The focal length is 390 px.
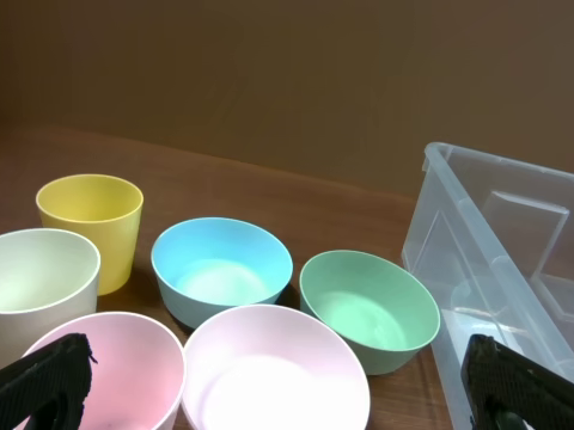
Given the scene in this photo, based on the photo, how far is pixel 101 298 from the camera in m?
0.32

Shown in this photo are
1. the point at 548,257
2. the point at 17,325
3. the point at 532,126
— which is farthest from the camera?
the point at 532,126

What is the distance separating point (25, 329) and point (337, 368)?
0.19 meters

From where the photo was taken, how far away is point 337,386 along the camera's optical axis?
26.3 cm

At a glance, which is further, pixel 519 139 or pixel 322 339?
pixel 519 139

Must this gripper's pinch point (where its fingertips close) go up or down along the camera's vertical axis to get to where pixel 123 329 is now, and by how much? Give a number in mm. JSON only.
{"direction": "down", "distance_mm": 28}

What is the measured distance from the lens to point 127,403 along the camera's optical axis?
0.23 metres

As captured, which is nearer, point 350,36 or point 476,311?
point 476,311

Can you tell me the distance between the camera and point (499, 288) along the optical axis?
9.45 inches

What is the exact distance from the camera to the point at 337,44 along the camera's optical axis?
534 mm

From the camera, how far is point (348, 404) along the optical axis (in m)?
0.25

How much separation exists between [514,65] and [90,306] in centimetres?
58.7

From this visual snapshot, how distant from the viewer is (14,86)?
58.6cm

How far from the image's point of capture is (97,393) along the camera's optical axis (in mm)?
221

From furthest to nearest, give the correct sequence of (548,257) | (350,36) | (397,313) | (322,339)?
(350,36)
(548,257)
(397,313)
(322,339)

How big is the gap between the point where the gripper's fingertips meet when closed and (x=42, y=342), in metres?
0.15

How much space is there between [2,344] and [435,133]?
22.40 inches

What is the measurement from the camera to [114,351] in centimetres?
21.1

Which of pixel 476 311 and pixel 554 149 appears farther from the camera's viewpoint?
pixel 554 149

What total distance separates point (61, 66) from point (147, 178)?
23.5 cm

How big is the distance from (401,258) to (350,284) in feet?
0.38

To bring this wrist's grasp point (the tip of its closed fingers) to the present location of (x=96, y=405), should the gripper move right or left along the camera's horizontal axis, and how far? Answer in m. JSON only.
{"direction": "left", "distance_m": 0.110}

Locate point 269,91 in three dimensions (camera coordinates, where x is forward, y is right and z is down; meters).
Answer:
(0.570, -0.026, -0.182)

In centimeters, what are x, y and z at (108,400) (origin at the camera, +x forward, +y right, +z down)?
(22.7, -10.6, 11.0)

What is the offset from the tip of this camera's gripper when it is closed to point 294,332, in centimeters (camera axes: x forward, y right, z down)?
(19.2, 0.8, 5.3)

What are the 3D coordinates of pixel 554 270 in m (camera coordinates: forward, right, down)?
(0.473, 0.324, 0.067)

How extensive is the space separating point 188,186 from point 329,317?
270mm
